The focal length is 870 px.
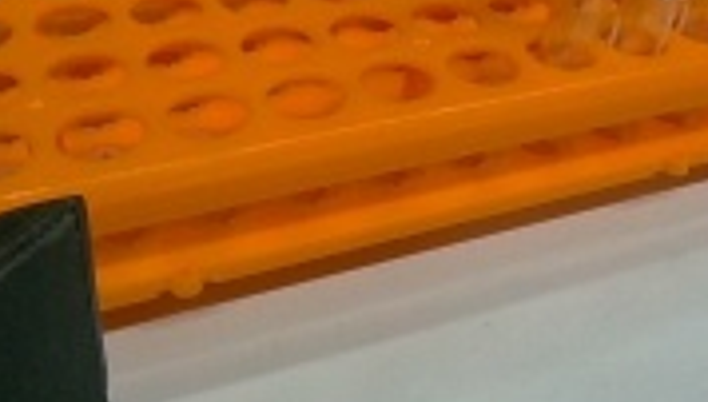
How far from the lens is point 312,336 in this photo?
8.31 inches

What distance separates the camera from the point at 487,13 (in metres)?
0.229

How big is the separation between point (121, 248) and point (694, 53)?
150 millimetres

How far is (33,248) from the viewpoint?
0.078 m

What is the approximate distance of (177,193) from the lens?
0.609 feet

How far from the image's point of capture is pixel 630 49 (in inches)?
8.54

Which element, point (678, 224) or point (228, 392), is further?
point (678, 224)

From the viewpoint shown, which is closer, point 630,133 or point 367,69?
point 367,69

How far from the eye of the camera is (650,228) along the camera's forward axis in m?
0.240

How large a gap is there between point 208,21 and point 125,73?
2.7cm

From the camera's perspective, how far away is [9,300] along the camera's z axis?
7.4cm

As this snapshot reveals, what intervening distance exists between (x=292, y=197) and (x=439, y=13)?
67 mm

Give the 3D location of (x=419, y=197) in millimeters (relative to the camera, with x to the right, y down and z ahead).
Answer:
(17, -1, 215)

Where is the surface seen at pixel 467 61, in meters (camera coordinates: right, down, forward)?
(0.029, -0.035, 0.217)

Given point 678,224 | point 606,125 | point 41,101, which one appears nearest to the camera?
point 41,101

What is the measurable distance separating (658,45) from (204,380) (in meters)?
0.139

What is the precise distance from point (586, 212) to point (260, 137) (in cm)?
10.3

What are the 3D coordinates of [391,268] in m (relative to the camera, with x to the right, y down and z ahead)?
(0.010, 0.018, 0.227)

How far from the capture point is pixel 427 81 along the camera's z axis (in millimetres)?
208

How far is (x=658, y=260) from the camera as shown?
0.760 feet

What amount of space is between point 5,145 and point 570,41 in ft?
0.432

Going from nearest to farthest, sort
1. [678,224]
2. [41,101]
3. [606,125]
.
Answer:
[41,101]
[606,125]
[678,224]

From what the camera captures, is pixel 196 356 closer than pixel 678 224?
Yes
